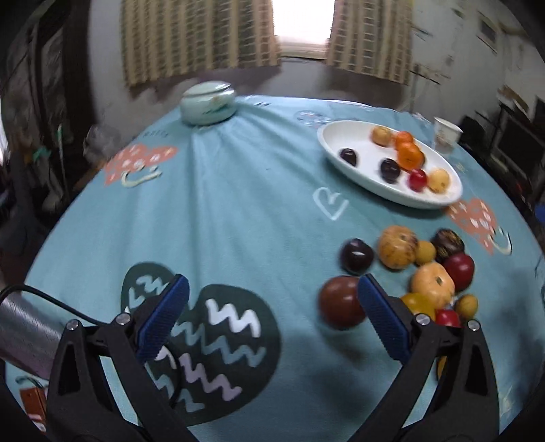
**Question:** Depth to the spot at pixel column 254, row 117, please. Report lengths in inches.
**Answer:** approx. 17.2 in

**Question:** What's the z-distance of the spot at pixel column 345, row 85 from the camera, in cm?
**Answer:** approx. 91.1 cm

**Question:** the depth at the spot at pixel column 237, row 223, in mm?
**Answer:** approx. 210 mm

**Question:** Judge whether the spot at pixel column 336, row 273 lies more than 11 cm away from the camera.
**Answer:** yes

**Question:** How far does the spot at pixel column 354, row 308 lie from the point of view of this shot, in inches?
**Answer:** approx. 4.7 in

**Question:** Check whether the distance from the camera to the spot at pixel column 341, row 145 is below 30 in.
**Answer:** yes

